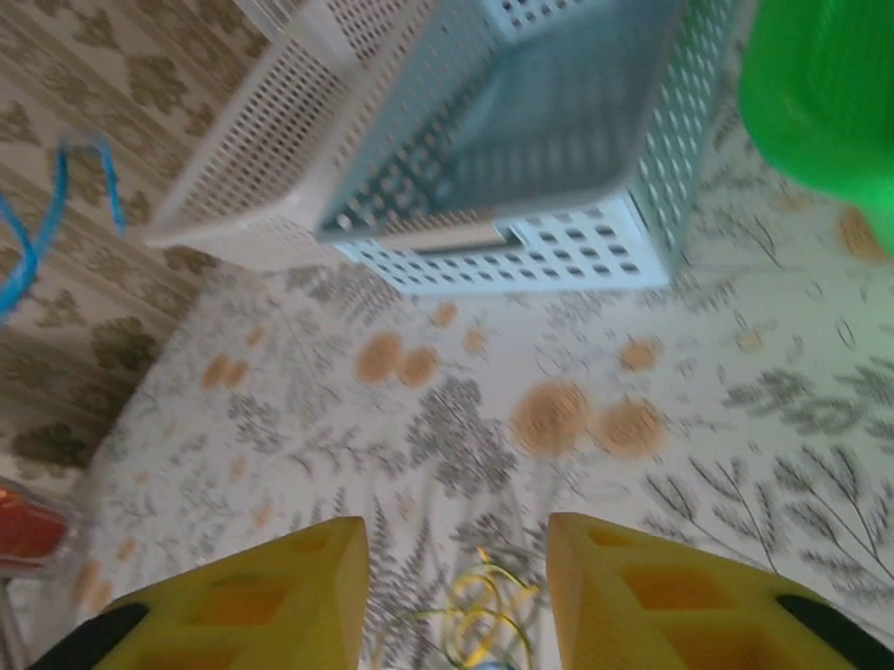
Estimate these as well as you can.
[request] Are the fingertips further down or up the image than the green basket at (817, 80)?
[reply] In the image, the fingertips appear further down.
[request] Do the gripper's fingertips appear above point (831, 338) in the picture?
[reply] No.
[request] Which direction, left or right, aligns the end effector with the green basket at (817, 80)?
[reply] The answer is right.
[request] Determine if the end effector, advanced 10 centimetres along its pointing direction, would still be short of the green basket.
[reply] yes
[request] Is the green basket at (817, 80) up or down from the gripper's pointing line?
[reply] Move the gripper up.
